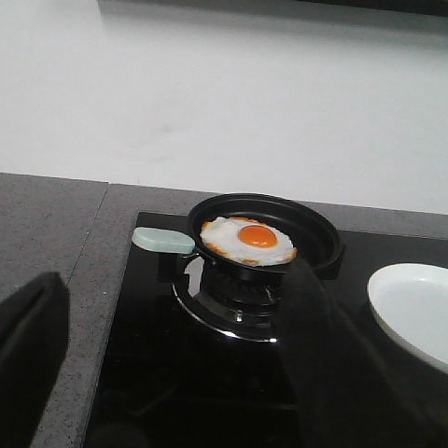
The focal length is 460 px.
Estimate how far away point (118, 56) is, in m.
0.681
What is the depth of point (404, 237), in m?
0.692
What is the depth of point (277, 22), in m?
0.657
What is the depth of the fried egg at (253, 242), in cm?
49.8
